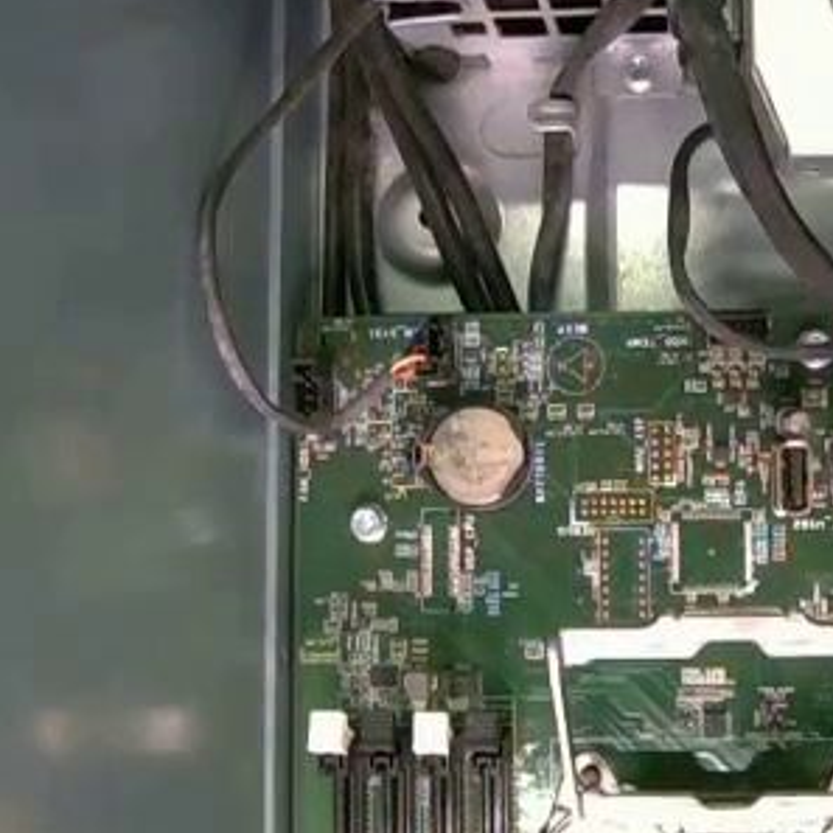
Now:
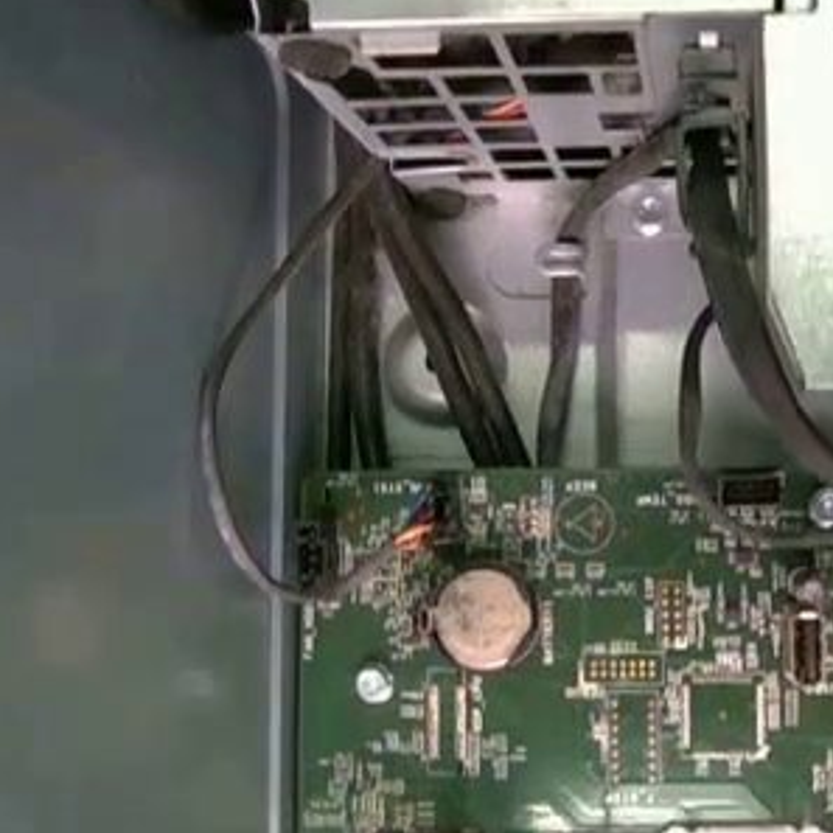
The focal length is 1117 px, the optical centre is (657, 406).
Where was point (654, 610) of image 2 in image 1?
[644, 449]
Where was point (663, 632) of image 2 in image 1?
[653, 471]
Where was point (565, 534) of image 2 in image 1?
[556, 376]
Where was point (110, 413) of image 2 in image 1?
[113, 204]
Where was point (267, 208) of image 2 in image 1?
[264, 54]
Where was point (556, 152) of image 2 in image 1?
out of view
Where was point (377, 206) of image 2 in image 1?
[371, 59]
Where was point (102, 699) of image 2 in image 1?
[105, 479]
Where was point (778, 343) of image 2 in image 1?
[765, 127]
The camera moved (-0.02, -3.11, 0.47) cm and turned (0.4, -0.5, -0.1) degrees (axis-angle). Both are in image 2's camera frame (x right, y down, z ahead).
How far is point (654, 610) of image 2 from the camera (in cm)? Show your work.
Match in image 1: (644, 449)
Lens distortion: small
With the camera's turn undone = (644, 449) rotated by (-0.4, 0.5, 0.1) degrees = (654, 457)
Disparity in y = 457 - 610 = -153 px
Pixels from centre = 457 - 406 = 51 px
Depth = (focal length · move down - pixels from centre · move ahead) / disparity = (1117 · (-3.11) - 51 · 0.47) / (-153) = (-3473.87 - 23.97) / (-153) = -3497.84 / (-153) = 22.9 cm
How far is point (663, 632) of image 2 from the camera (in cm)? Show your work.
Match in image 1: (653, 471)
Lens distortion: small
With the camera's turn undone = (653, 471) rotated by (-0.4, 0.5, 0.1) degrees = (663, 479)
Disparity in y = 479 - 632 = -153 px
Pixels from centre = 479 - 406 = 73 px
Depth = (focal length · move down - pixels from centre · move ahead) / disparity = (1117 · (-3.11) - 73 · 0.47) / (-153) = (-3473.87 - 34.31) / (-153) = -3508.18 / (-153) = 22.9 cm
